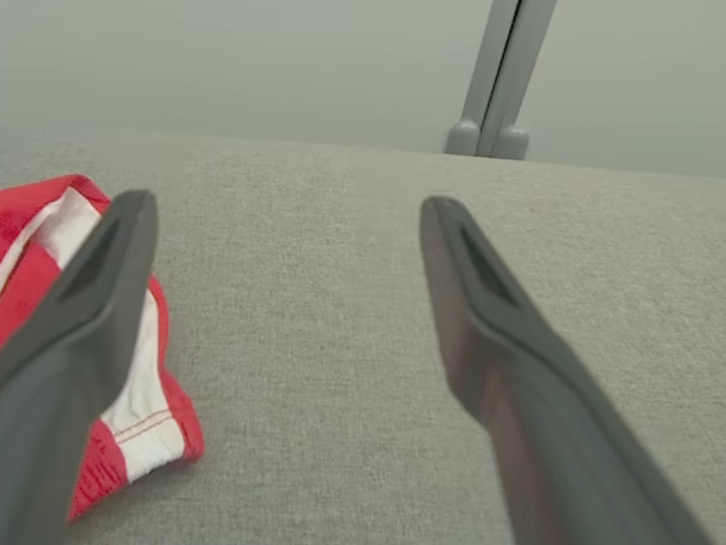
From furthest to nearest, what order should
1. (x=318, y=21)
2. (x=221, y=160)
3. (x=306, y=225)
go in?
(x=318, y=21)
(x=221, y=160)
(x=306, y=225)

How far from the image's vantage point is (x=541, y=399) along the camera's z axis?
0.077 metres

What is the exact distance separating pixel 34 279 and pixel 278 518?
0.460 ft

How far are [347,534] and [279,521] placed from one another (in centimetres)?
2.5

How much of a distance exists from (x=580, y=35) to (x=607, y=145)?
169 mm

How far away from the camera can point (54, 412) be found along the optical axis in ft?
0.226

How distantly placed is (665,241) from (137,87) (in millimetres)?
610

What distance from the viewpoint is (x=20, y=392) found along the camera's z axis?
0.067m

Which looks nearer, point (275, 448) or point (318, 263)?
point (275, 448)

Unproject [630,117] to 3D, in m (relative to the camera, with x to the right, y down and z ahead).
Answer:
(0.350, -0.207, 0.900)

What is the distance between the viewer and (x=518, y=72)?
841mm

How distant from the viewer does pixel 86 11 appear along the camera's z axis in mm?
706

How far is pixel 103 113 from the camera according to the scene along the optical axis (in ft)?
2.592

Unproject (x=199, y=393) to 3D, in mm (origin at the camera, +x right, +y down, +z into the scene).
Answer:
(-70, 51, 284)

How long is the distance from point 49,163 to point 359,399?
0.854 feet

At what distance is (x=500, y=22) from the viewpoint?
31.31 inches

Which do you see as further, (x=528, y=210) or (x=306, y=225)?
(x=528, y=210)

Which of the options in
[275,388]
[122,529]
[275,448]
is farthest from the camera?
[275,388]

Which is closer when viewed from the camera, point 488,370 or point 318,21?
point 488,370

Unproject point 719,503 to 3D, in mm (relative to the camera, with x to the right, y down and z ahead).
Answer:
(142, 91, 298)

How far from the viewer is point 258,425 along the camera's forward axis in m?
0.280

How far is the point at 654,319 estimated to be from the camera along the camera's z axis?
1.249ft

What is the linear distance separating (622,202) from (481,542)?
12.08 inches
